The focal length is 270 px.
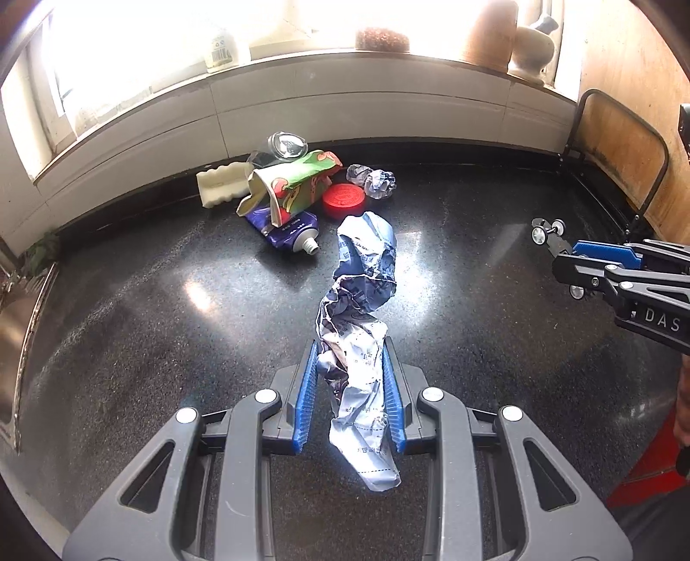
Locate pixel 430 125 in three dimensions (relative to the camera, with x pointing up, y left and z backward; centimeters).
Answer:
(23.7, -12.9, -34.4)

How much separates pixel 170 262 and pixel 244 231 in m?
0.10

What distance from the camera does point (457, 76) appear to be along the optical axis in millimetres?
276

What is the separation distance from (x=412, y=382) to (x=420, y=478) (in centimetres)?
12.2

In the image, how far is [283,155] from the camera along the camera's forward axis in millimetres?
264

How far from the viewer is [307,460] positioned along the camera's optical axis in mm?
155

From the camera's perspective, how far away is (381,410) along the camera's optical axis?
0.330 feet

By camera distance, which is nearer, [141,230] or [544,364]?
[544,364]

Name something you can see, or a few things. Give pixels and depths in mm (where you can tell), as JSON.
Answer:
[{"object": "clear plastic cup", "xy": [286, 144]}, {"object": "long crumpled paper wrapper", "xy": [362, 311], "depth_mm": 119}]

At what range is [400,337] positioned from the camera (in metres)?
0.21

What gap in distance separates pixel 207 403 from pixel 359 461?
0.492 ft

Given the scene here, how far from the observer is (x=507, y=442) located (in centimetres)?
5.2

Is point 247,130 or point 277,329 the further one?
point 247,130

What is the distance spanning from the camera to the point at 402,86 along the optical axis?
0.29 m

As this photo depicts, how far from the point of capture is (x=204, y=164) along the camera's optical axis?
33.4 centimetres

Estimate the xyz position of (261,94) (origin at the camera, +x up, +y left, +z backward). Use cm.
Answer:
(24.3, 11.2, -27.2)

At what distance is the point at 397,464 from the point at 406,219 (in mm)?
252
